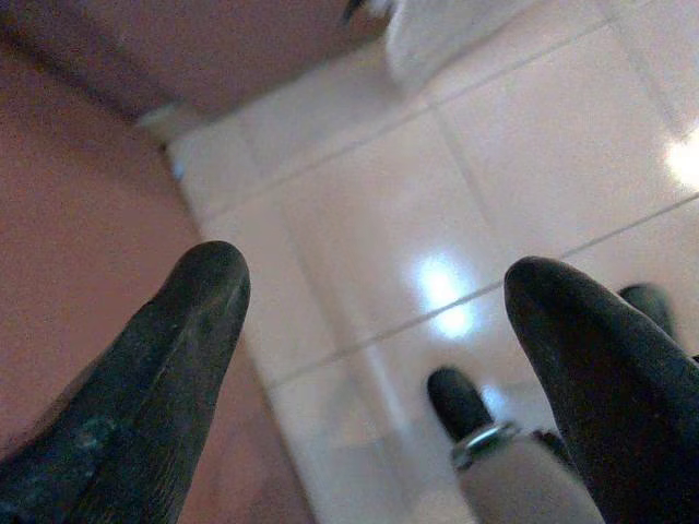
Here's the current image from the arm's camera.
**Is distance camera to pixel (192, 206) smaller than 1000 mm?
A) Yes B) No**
A

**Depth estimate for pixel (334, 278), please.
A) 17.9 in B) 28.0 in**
B

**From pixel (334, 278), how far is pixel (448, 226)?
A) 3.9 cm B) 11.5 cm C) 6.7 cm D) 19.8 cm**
D

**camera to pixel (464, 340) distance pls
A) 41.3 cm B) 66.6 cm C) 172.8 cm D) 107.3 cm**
B

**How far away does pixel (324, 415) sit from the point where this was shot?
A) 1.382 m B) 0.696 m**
B

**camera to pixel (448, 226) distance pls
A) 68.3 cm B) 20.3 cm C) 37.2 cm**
A

